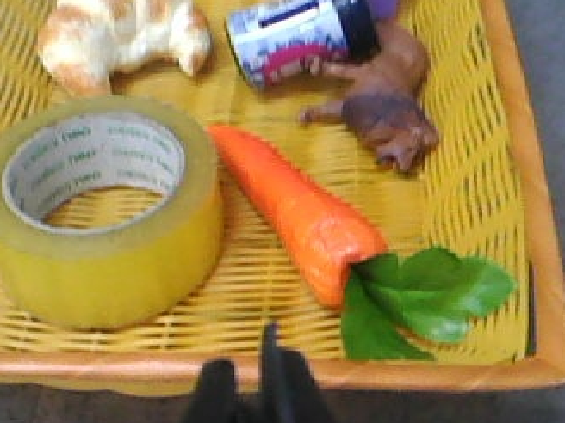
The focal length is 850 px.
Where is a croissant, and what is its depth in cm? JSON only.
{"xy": [116, 21], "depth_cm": 48.0}
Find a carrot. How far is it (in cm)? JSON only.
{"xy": [326, 234], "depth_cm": 36.6}
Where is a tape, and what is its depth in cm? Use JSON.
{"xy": [119, 274], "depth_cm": 35.1}
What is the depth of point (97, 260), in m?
0.344
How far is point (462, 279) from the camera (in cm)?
34.1
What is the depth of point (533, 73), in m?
0.513
